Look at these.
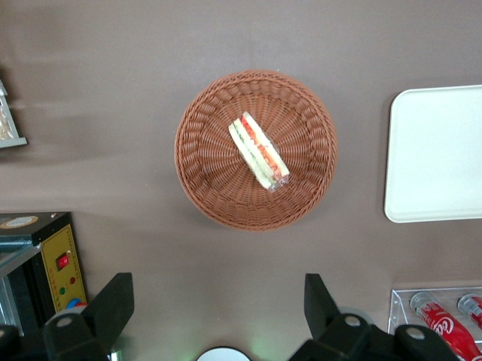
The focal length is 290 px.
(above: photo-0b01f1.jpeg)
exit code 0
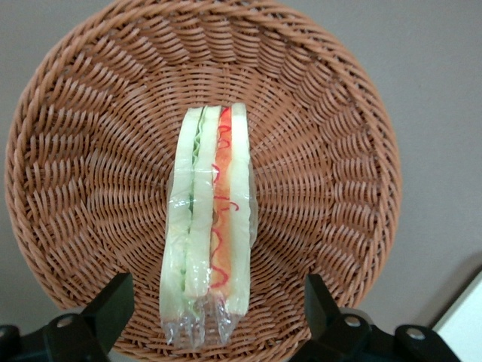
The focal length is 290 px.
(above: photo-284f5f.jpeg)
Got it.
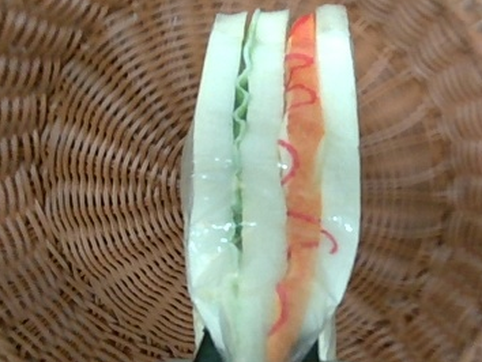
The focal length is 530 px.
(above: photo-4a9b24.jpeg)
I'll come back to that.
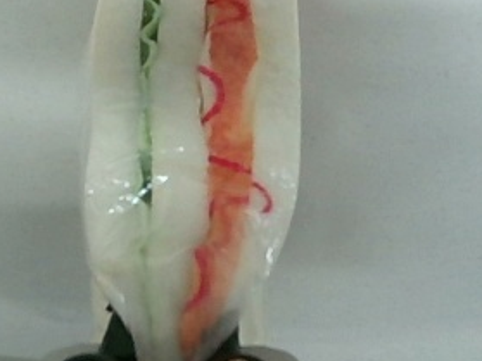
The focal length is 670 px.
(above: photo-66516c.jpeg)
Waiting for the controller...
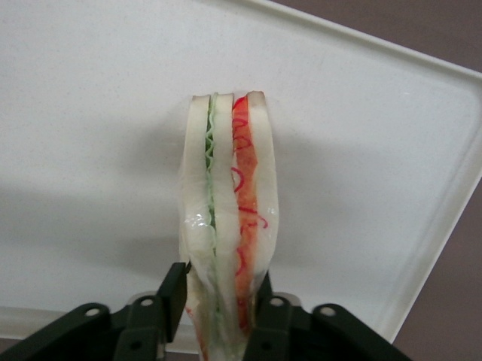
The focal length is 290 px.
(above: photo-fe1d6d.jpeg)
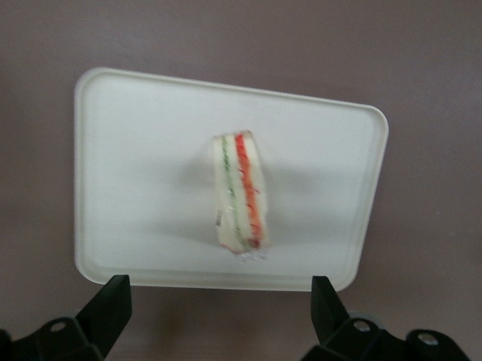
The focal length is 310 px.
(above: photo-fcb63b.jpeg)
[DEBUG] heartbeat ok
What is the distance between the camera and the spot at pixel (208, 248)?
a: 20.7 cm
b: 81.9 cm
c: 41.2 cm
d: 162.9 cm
c

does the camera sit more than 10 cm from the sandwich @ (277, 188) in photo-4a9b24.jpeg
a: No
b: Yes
b

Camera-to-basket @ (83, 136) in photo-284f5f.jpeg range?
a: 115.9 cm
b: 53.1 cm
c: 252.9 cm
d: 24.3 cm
d

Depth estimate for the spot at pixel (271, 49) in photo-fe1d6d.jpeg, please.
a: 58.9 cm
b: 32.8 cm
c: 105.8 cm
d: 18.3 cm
d

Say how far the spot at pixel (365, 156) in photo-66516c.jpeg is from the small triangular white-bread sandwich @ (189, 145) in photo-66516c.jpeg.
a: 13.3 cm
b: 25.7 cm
a

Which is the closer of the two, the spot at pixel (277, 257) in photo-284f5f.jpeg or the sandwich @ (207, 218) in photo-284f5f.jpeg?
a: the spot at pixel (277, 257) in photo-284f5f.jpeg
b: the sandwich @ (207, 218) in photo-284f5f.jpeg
b

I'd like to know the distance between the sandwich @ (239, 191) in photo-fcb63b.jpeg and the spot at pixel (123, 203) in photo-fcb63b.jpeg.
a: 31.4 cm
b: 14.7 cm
b

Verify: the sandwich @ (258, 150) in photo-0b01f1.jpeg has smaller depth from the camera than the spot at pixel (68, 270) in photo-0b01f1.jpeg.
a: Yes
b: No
a

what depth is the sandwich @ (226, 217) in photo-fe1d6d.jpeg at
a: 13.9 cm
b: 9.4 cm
a

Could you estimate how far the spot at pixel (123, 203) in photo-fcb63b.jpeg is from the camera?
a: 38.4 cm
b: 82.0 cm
a

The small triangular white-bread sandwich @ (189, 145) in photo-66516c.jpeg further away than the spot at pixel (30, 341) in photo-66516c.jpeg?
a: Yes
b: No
b

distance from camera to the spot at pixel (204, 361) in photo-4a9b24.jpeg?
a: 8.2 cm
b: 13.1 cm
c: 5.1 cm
b

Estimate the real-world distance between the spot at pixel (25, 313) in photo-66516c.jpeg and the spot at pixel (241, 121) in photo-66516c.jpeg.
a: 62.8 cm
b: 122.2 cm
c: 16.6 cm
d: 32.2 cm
c

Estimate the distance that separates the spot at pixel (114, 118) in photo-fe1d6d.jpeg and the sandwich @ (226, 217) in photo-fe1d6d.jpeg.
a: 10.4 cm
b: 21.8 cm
a

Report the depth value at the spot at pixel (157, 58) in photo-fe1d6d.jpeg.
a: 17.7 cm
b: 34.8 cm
a

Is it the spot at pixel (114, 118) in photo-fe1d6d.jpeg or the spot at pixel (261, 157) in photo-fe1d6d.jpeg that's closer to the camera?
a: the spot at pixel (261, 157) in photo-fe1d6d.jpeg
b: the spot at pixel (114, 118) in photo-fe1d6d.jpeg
a

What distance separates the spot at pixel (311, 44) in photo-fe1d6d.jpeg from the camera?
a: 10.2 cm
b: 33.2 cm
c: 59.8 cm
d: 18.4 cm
d

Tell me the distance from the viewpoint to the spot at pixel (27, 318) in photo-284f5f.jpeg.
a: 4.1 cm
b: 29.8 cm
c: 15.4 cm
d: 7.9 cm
b

